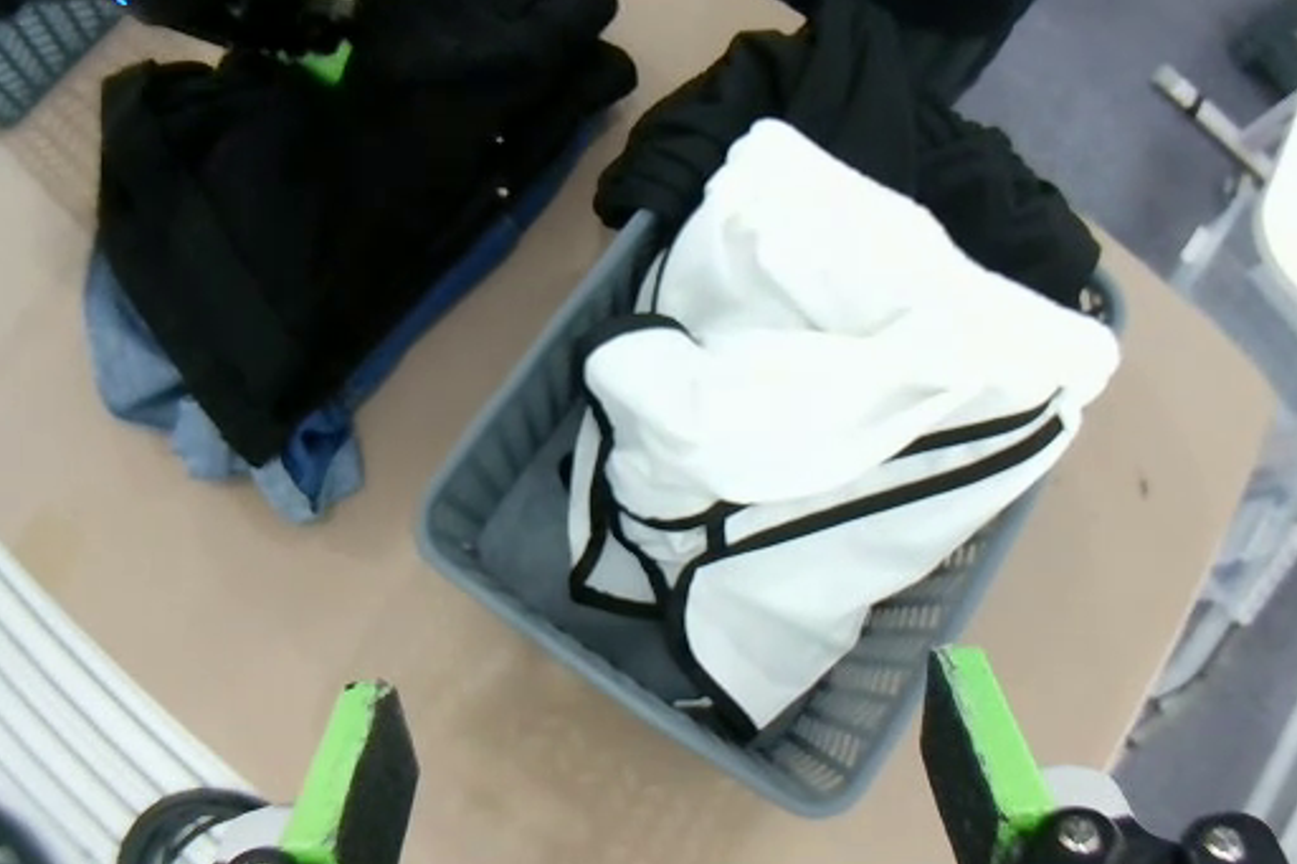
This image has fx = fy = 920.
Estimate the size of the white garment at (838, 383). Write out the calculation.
Actual span ≈ 22.7 cm
Edges: (670, 624), (944, 234)
Apparent span = √((944 − 670)² + (624 − 234)²) = 477 px
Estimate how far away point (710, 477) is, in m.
0.382
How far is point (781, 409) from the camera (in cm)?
37.9
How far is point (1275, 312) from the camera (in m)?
1.657
